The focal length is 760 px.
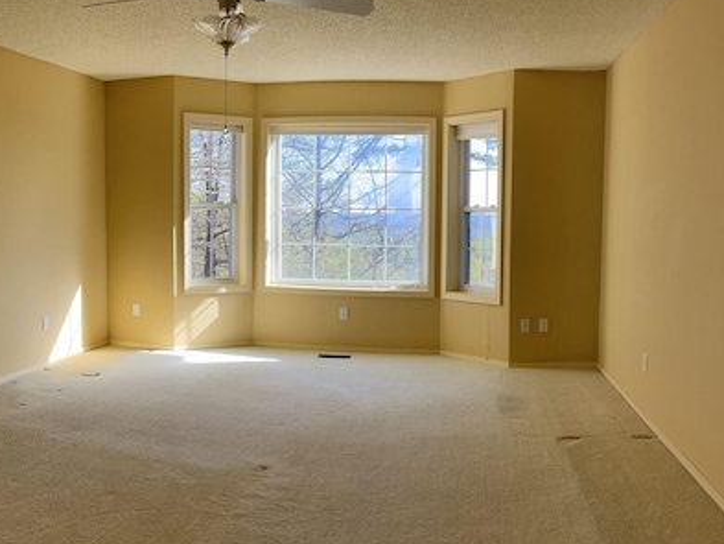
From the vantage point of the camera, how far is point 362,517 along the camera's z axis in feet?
10.2

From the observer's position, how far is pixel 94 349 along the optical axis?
6.79 m

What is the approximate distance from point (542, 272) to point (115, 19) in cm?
378

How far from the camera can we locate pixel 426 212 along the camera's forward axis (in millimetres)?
6905

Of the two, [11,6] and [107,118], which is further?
[107,118]

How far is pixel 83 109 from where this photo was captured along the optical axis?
658 cm

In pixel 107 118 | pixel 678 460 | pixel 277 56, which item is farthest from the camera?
pixel 107 118

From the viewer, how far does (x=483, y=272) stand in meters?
6.77

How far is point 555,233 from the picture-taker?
6.33 m

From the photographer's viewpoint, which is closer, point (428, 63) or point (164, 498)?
point (164, 498)

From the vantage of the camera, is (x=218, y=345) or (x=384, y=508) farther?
(x=218, y=345)

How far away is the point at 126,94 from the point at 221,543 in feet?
16.6

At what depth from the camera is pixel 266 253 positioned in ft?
23.5

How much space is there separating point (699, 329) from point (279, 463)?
2.15 m

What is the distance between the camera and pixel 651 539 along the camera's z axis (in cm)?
294

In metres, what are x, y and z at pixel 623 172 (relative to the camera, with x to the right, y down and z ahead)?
(1.87, -0.71, 5.51)

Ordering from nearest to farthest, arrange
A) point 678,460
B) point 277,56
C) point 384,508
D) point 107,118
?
point 384,508
point 678,460
point 277,56
point 107,118

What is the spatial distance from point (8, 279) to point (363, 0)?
12.3 feet

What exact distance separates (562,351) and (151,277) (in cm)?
367

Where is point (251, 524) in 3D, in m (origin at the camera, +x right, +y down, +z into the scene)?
(-0.45, 1.02, 3.01)

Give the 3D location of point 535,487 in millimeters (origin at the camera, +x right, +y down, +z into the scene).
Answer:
(800, 998, 3497)

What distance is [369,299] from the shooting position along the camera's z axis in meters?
7.00

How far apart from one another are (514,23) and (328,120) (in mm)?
2535
